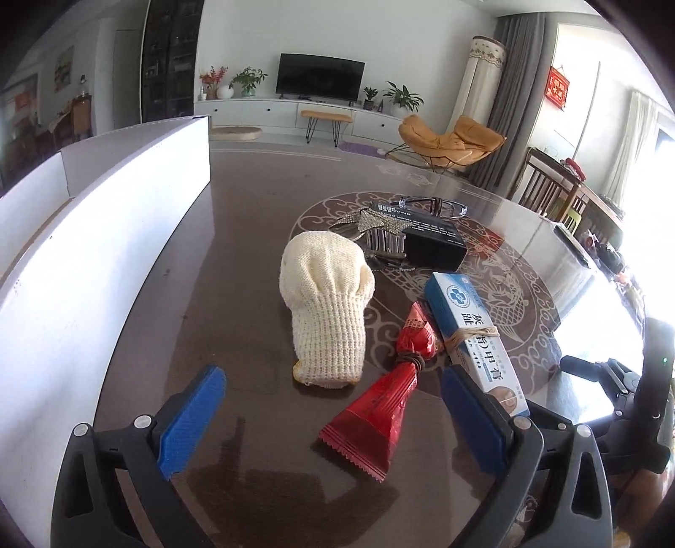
**Question:** What's the z-distance of the red packet located at [379, 404] from the camera? Tell me briefly.
**Answer:** 120 millimeters or so.

**Question:** Quick one: depth of the table located at [236, 269]? Tell me briefly.
**Answer:** Roughly 206 millimeters from the viewpoint.

**Question:** How far back from the lens is the knit sock located at [327, 304]? Tell me briefly.
**Answer:** Approximately 152 millimeters.

**Question:** The spot at [481, 168] and the blue box located at [472, 332]: which one is nearer to the camera? Tell me briefly.
**Answer:** The blue box located at [472, 332] is nearer.

**Question:** How much distance lies between the knit sock located at [327, 304] and the red packet located at [379, 404], point to point? Tell me briefly.
**Answer:** 65 millimeters or so.

**Question:** How much depth separates the spot at [507, 463] from the spot at [243, 363]? Tell me briefly.
**Answer:** It's 103 millimeters deeper.

**Question:** Depth to the spot at [229, 367], please. Tell me briefly.
**Answer:** 148 millimeters or so.

**Question:** What depth does the camera see the spot at [284, 337] at? Tell me briefly.
**Answer:** The spot at [284, 337] sits about 171 millimeters away.

